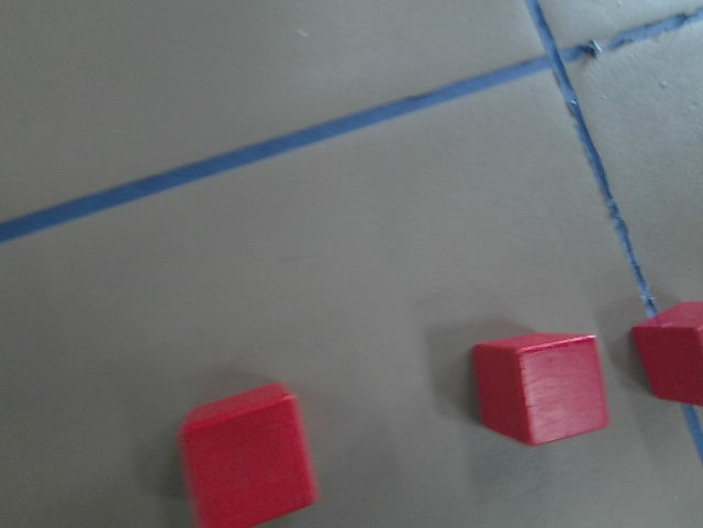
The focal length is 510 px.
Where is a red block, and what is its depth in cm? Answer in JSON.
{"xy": [243, 440], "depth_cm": 22.3}
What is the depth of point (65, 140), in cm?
26.5
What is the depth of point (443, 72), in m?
0.323
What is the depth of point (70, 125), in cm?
26.6
